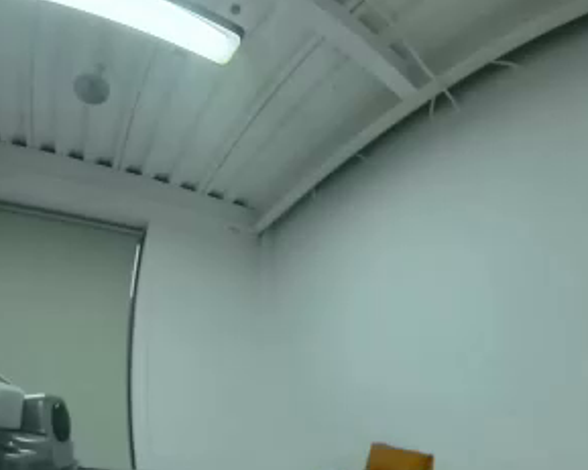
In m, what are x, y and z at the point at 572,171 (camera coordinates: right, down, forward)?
(1.056, -0.332, 0.925)

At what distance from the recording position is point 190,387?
84.43 inches

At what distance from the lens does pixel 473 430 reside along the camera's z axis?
0.923 metres

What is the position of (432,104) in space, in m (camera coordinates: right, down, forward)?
(0.766, -0.828, 1.757)

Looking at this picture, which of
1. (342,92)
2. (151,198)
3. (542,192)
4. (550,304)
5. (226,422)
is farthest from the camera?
(151,198)

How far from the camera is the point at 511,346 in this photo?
0.917 m

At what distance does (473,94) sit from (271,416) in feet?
8.678

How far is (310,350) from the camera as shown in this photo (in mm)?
2044

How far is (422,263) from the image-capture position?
1.451 m

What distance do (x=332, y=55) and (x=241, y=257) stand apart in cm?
172.9

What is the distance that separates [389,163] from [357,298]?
0.868m

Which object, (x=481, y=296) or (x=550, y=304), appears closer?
(x=550, y=304)

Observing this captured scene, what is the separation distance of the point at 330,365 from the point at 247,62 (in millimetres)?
1817

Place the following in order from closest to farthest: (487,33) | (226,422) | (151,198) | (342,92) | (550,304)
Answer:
(550,304) < (487,33) < (342,92) < (226,422) < (151,198)

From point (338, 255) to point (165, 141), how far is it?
146.8 centimetres

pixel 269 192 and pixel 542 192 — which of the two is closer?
pixel 542 192

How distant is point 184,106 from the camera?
2.080 meters

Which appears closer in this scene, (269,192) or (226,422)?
(226,422)

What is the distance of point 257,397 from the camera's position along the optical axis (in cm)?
229.9

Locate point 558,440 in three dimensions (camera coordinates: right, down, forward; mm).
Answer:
(865, 687, 627)

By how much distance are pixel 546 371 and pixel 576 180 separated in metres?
0.788

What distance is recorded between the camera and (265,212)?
283.2 centimetres

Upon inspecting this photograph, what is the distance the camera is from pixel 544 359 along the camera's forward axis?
791 mm
